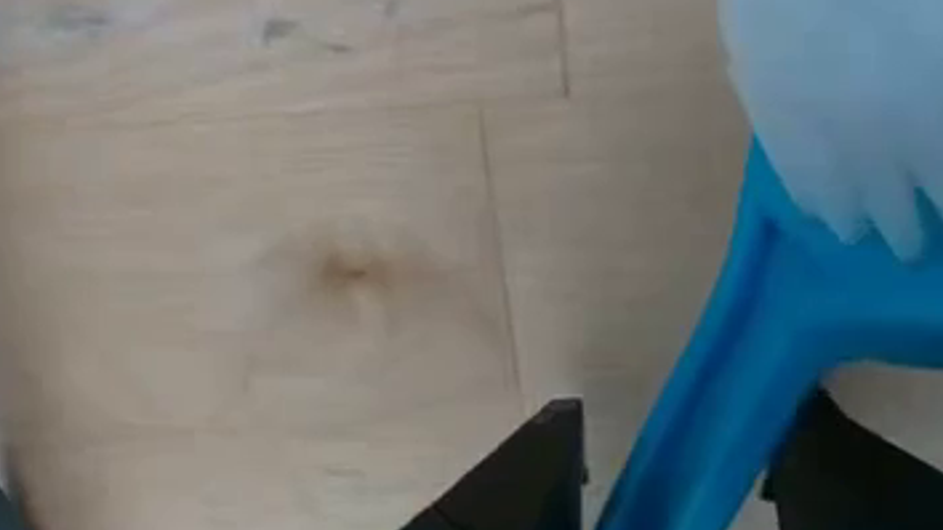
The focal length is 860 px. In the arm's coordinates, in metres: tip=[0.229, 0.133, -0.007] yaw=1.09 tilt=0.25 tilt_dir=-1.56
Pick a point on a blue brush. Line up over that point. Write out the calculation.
Blue brush: at (800, 374)
Going straight down, the gripper lands at: (671, 428)
Gap right in the picture ≈ 0.014 m
Gap up in the picture ≈ 0.023 m
Picture right, in the arm's axes = (cos(yaw), sin(yaw)) = (cos(1.09), sin(1.09)) = (0.462, 0.887)
Picture up, in the arm's axes = (-sin(yaw), cos(yaw)) = (-0.887, 0.462)
Move = gap right · picture right + gap up · picture up = 0.014 · (0.462, 0.887) + 0.023 · (-0.887, 0.462) = (-0.014, 0.023) m
Goal = tip + move = (0.229, 0.133) + (-0.014, 0.023) = (0.215, 0.156) m
Distance to move = √((-0.014)² + 0.023²) = 0.027 m
Lined up before the move (within 0.02 m)? 0.027 ≥ 0.02, so no
